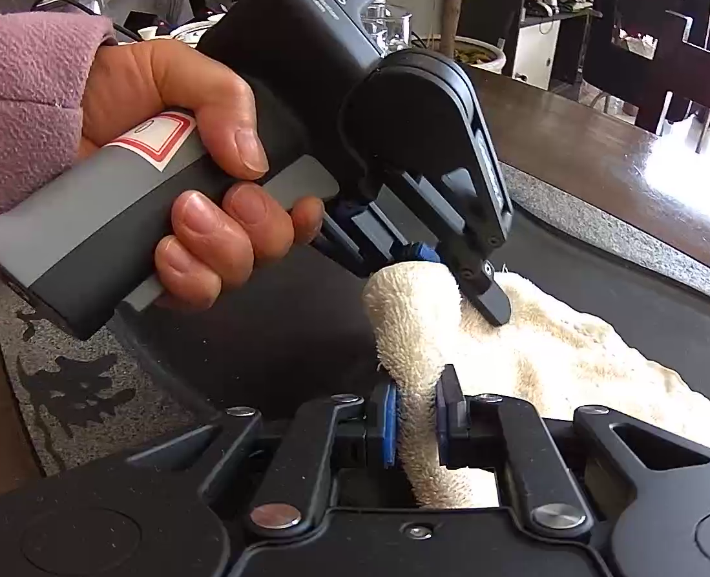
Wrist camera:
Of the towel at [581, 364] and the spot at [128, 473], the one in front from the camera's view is the spot at [128, 473].
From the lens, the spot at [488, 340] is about 235 millimetres away.
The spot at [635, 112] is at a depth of 2173 millimetres.
